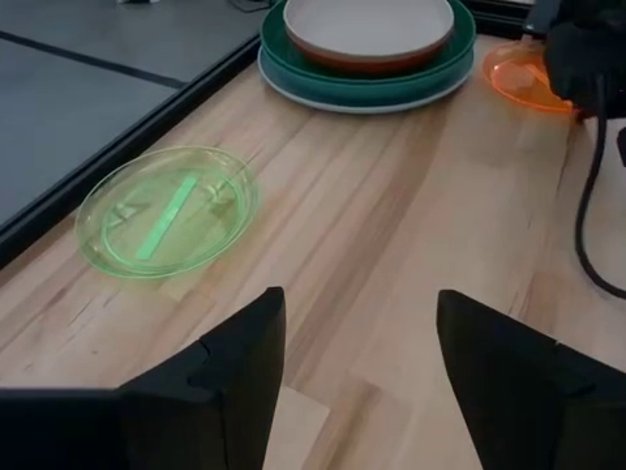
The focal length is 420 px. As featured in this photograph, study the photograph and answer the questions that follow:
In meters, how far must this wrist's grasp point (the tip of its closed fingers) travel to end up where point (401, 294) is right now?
0.205

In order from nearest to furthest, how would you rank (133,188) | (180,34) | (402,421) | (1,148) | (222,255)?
(402,421) < (222,255) < (133,188) < (1,148) < (180,34)

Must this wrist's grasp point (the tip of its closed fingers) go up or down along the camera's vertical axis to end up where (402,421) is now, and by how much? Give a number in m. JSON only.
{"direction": "down", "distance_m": 0.091}

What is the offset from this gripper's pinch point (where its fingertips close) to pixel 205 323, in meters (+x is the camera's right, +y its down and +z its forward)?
(-0.090, 0.042, 0.190)

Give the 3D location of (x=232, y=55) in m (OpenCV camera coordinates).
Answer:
(-0.103, -0.231, 0.549)

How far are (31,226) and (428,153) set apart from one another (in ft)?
1.193

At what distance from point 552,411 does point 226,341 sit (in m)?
0.053

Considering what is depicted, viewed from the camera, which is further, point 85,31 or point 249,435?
point 85,31

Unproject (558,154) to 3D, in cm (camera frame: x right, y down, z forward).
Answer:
(24.1, -7.9, 40.2)

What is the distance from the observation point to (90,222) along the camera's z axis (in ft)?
1.213

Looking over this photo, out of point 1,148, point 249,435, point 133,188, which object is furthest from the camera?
point 1,148

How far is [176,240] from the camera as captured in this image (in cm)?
35.3

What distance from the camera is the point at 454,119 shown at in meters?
0.449

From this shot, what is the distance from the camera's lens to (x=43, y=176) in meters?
1.832

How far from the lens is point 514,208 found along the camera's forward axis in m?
0.358

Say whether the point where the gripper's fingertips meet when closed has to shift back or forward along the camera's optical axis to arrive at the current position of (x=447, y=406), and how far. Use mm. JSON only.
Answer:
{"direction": "forward", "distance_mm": 143}

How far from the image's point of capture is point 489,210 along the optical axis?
358 millimetres

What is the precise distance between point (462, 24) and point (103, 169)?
0.434 m

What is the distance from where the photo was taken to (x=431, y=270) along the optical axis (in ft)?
1.049

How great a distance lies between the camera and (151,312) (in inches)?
12.09

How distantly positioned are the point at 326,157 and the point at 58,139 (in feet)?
6.648

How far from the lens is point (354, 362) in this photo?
274 mm

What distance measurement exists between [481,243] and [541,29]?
0.374 m

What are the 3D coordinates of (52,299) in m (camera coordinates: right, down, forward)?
(-0.193, 0.048, 0.318)

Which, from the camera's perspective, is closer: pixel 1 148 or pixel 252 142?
pixel 252 142

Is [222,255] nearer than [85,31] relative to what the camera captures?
Yes

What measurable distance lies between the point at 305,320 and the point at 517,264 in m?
0.168
